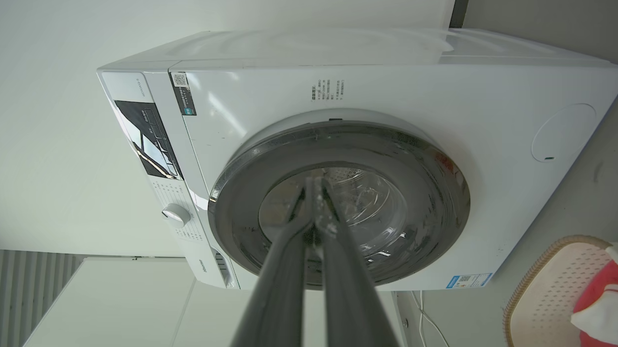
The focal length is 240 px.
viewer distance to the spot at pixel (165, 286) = 1609 mm
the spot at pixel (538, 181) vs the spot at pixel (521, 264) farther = The spot at pixel (521, 264)
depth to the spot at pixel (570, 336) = 424 mm
